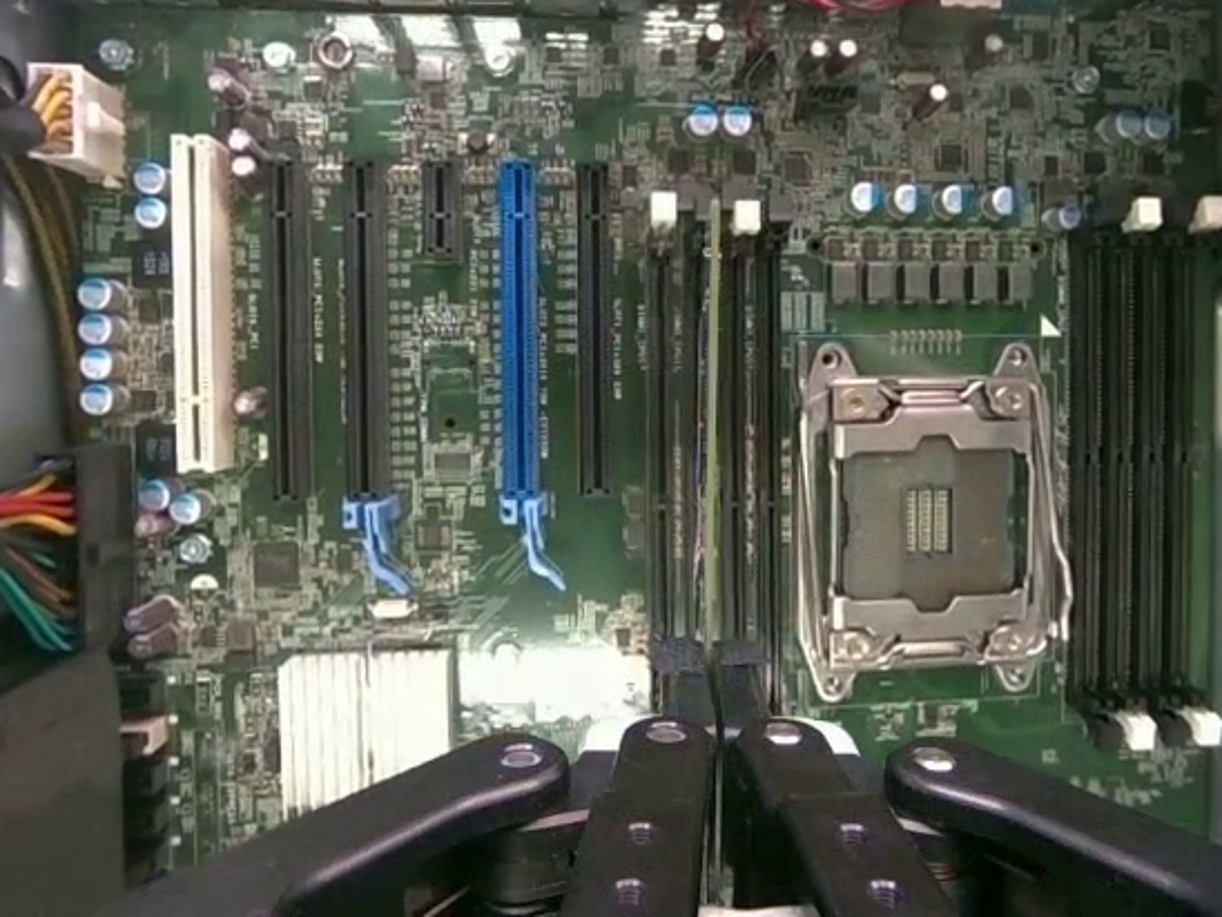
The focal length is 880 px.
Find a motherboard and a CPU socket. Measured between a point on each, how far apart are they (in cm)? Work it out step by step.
Motherboard: at (554, 349), depth: about 24.5 cm
CPU socket: at (930, 561), depth: about 25.4 cm
Gap in the image plane: about 12.4 cm
Depth gap = 25.4 - 24.5 = 0.9 cm
Total distance = sqrt(gap in the image plane^2 + depth gap^2) = sqrt(12.4^2 + 0.9^2) = 12.4 cm
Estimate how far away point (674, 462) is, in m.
0.247
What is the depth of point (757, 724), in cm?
11.5
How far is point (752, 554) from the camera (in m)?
0.250
